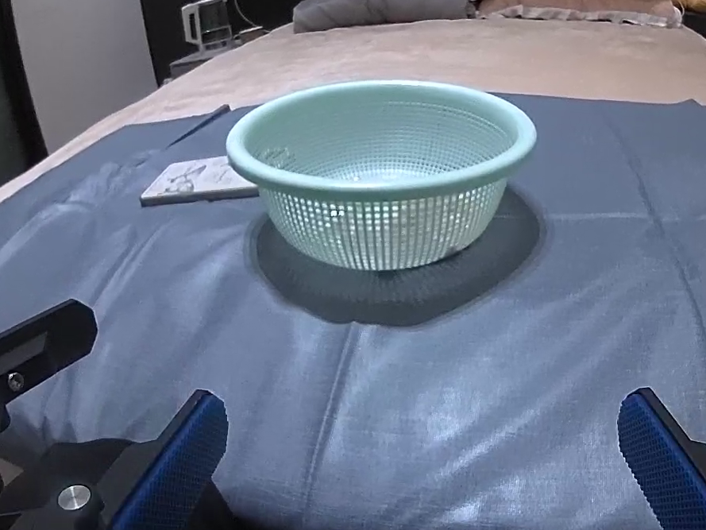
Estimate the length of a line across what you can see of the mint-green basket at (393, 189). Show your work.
Real size ~ 14.4 cm
Edge pixels: (241, 175), (509, 175)
Apparent size = 509 - 241 = 268 px
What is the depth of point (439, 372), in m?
0.232
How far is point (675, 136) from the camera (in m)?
0.458
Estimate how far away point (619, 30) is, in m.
1.151
